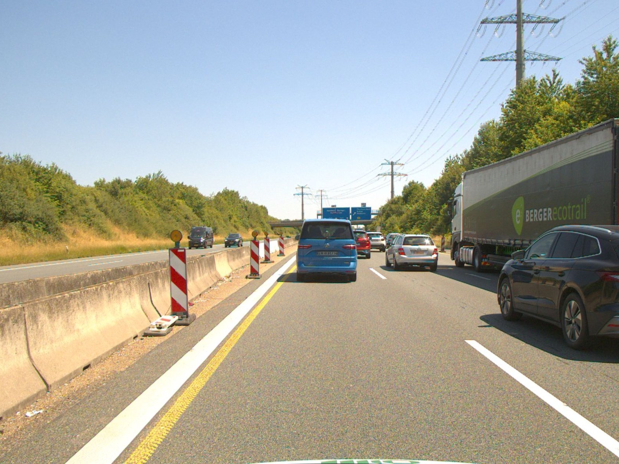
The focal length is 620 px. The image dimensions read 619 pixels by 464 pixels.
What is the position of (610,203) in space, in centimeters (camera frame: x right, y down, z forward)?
(667, -60, 1356)

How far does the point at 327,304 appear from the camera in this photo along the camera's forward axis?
1314cm

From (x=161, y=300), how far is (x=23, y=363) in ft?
17.7

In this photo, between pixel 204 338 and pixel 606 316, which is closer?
pixel 606 316

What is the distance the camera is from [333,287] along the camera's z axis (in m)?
17.0

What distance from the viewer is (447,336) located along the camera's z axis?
8999mm

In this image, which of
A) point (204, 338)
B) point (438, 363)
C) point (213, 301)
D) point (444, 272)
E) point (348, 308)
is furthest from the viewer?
point (444, 272)

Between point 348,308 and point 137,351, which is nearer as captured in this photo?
point 137,351

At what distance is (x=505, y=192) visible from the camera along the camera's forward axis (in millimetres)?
21074

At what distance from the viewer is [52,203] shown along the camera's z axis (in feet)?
211

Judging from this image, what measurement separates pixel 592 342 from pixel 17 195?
179 ft

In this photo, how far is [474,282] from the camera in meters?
18.8

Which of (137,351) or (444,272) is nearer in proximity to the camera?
(137,351)

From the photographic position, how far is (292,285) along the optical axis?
17.9m

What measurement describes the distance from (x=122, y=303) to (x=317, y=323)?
3280 millimetres

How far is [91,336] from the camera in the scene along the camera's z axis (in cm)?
740

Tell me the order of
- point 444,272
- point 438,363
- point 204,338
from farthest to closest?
point 444,272 > point 204,338 > point 438,363

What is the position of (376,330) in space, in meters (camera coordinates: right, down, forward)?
(1.05, 1.47, 9.74)

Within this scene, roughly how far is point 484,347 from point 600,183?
7.56 m

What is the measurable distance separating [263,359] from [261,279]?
12.4 m

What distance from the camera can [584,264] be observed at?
26.7ft

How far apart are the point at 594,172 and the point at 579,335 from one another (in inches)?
293

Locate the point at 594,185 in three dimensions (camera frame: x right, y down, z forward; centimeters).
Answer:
(665, -103, 1433)
